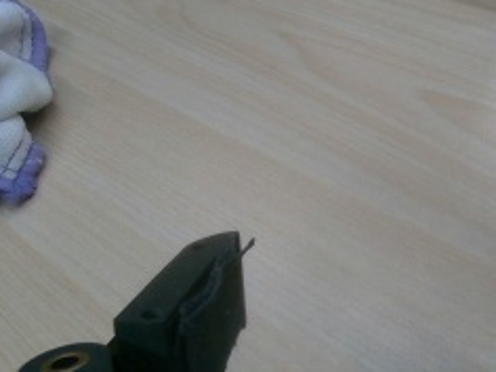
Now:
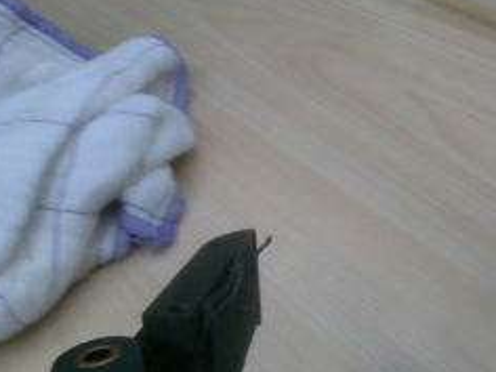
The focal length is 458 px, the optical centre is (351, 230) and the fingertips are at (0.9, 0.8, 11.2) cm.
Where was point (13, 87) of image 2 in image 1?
out of view
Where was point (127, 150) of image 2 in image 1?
out of view
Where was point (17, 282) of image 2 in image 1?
out of view
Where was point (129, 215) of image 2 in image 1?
out of view
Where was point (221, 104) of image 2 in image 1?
[85, 59]
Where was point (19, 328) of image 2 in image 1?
out of view
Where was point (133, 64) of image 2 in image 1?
out of view
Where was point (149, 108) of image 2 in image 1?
out of view
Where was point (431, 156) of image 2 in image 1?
[298, 88]
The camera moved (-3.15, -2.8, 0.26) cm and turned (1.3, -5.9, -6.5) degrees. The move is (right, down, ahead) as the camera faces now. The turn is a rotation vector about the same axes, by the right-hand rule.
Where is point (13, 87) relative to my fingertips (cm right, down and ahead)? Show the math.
Match in image 1: out of view, so can't triangulate
Depth: about 21.5 cm
Right of the camera: about -16.0 cm
Down from the camera: about -6.8 cm
From the fingertips = (right, down, depth) - fingertips = (-16.0, -6.8, 21.5) - (0.9, 0.8, 11.2) = (-16.9, -7.6, 10.3) cm
Between the fingers? no
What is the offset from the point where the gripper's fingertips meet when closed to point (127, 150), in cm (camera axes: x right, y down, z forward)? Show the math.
Match in image 1: out of view, so can't triangulate
Depth: about 18.4 cm
Right of the camera = (x - centre x) * depth / focal length = (127 - 351) * 18.4 / 458 = -9.0 cm
Down from the camera = (y - centre y) * depth / focal length = (150 - 230) * 18.4 / 458 = -3.2 cm
From the fingertips = (right, down, depth) - fingertips = (-9.0, -3.2, 18.4) - (0.9, 0.8, 11.2) = (-9.9, -4.0, 7.2) cm
Between the fingers? no
